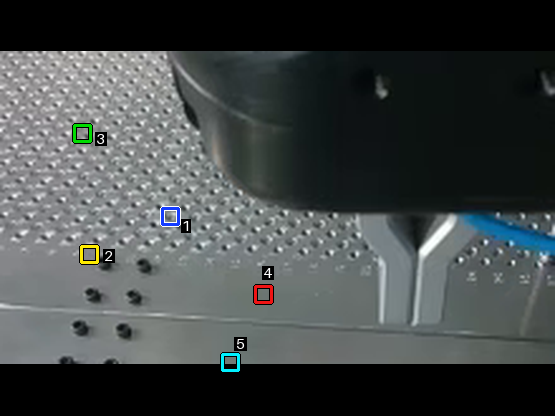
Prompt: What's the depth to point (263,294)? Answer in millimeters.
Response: 562 millimeters

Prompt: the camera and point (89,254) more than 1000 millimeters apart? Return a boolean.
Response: false

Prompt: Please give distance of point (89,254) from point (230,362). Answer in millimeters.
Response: 153 millimeters

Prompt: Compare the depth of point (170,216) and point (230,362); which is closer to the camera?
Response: point (230,362)

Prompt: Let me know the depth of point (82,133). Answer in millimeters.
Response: 704 millimeters

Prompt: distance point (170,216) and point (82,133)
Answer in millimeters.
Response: 136 millimeters

